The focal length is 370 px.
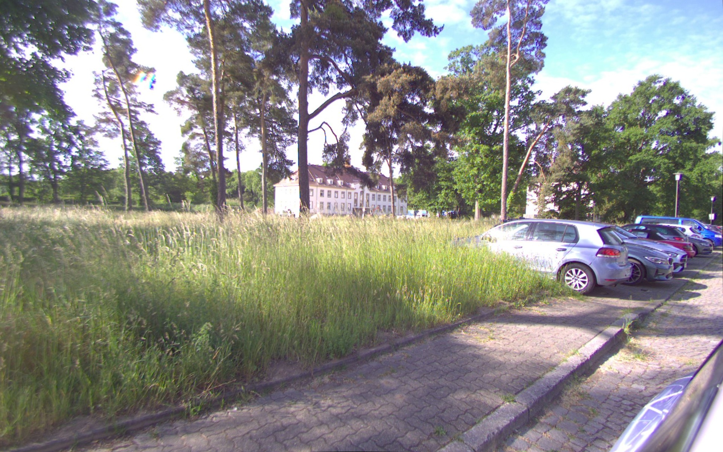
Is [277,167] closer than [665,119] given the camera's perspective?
Yes

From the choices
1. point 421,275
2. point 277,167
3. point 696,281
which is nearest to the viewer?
point 421,275

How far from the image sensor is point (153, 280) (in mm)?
4098

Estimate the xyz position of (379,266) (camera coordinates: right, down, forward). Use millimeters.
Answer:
(301, 580, 4985)

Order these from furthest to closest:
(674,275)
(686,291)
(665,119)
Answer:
(665,119) → (674,275) → (686,291)

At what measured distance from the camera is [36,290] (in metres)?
3.17

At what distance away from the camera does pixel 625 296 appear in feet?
24.4

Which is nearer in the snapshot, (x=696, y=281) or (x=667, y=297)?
(x=667, y=297)

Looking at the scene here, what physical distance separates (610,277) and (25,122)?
104336mm

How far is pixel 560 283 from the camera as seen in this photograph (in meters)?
7.22

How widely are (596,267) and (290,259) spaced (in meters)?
6.03

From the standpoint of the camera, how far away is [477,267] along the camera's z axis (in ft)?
20.3

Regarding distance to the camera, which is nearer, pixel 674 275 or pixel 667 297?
pixel 667 297

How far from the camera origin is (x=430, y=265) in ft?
18.2

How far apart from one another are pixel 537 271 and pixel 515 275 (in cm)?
82

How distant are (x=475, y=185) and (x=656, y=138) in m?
35.5

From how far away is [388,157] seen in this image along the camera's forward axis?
50.1 feet

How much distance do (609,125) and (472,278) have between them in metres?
67.5

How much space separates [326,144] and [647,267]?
1087 cm

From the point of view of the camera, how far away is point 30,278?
10.5ft

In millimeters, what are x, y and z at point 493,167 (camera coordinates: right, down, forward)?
(20003, -7551, 54562)

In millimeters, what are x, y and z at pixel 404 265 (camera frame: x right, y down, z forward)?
(638, 561, 4945)

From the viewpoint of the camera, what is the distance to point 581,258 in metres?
7.50
